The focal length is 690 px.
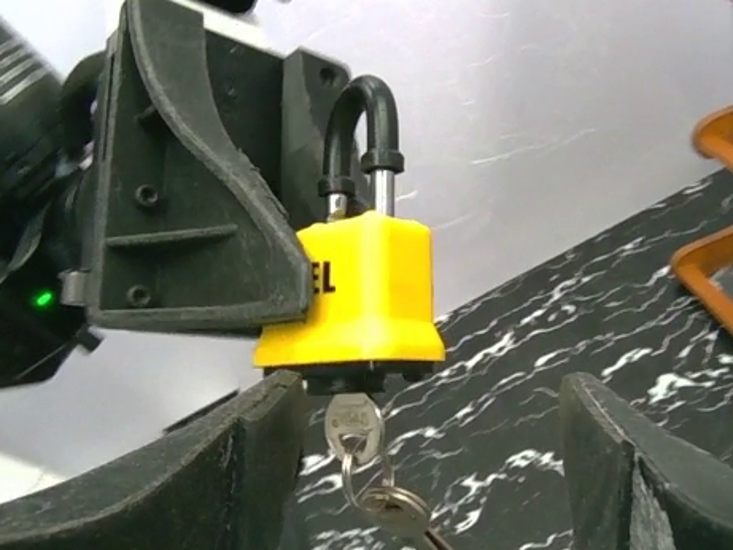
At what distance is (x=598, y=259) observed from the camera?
0.786 metres

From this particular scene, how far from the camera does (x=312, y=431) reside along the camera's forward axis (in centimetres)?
75.1

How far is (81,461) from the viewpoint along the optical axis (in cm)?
83.4

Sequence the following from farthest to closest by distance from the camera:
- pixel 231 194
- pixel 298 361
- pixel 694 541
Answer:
1. pixel 231 194
2. pixel 298 361
3. pixel 694 541

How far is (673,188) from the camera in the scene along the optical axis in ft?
2.746

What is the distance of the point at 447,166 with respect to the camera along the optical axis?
0.786 metres

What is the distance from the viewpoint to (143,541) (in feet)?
0.255

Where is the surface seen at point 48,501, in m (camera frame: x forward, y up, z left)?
(0.083, -0.026, 0.036)

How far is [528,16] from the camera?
73.4cm

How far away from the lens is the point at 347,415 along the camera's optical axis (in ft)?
0.552

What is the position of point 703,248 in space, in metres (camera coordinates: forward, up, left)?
(0.677, 0.028, -0.350)

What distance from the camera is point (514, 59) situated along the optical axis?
0.751 metres

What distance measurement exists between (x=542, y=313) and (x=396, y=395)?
185 mm

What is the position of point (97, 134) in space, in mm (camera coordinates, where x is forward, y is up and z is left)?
(232, 44, 83)

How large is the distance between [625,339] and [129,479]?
0.649 metres

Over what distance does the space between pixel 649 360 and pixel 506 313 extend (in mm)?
185

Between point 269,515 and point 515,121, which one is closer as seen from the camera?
point 269,515

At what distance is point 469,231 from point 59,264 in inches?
23.03

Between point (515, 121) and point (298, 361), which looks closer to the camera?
point (298, 361)

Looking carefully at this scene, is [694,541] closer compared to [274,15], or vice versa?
[694,541]

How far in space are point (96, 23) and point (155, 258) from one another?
1.665 ft

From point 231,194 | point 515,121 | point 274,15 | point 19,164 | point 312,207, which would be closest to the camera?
point 231,194

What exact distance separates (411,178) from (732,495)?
72.3cm
